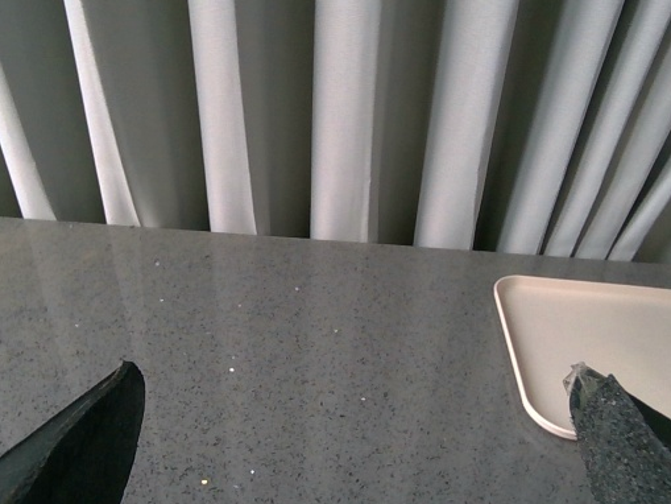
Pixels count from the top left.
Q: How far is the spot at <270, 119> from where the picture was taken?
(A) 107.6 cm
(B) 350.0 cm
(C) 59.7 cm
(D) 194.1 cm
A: C
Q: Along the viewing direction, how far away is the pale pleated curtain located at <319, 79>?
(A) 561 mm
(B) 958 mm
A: A
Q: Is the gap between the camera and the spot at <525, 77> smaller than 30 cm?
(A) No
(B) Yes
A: A
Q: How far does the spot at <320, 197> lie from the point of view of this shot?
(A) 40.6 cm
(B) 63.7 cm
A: B
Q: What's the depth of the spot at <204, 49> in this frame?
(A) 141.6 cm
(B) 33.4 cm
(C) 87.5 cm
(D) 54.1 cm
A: D
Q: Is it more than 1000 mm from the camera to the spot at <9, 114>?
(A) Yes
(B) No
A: B
